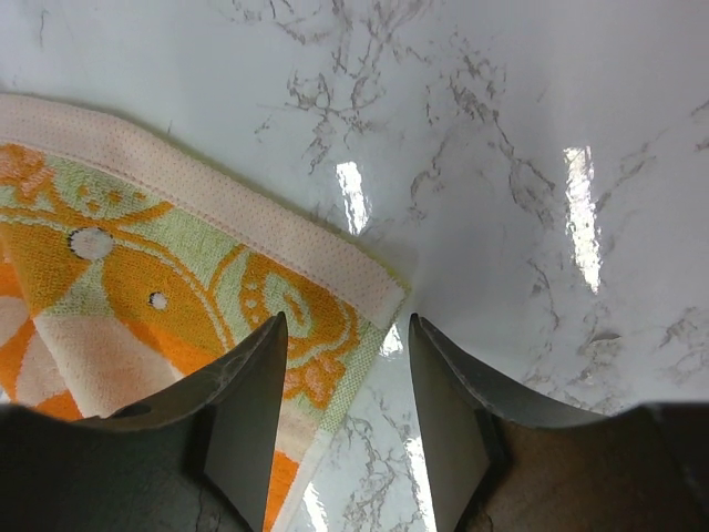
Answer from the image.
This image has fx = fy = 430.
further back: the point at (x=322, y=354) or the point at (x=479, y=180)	the point at (x=322, y=354)
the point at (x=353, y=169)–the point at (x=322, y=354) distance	7 centimetres
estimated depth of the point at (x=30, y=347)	20 centimetres
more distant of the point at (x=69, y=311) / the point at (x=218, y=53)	the point at (x=69, y=311)
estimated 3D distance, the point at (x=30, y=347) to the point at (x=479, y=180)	21 centimetres
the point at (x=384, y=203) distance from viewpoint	14 centimetres
